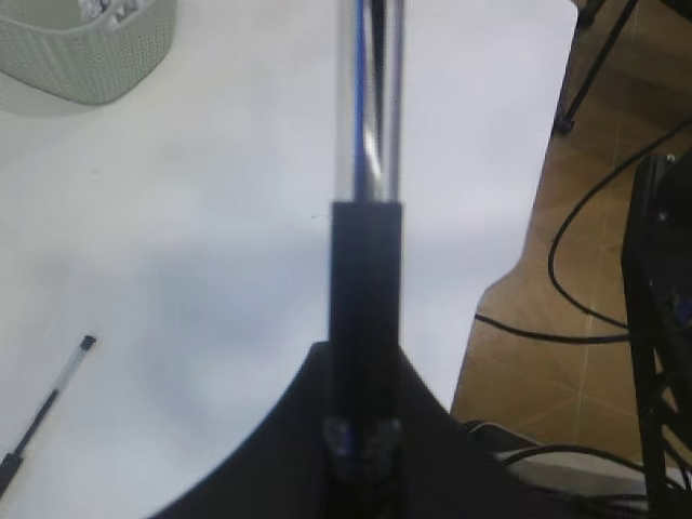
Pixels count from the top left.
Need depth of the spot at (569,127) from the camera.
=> Approximately 58in.
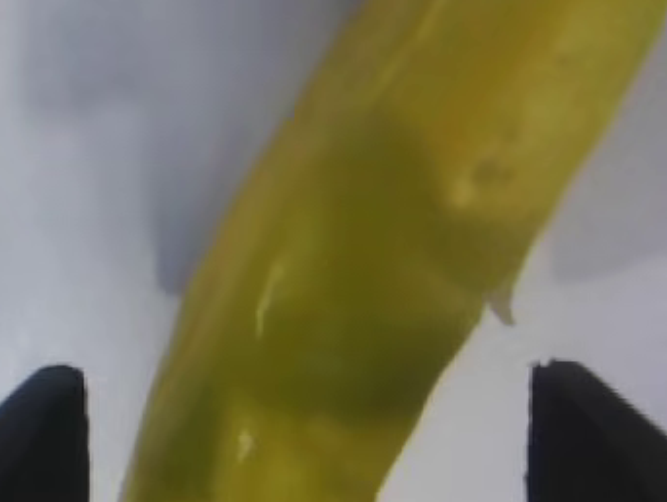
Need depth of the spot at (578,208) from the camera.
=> Approximately 6in.
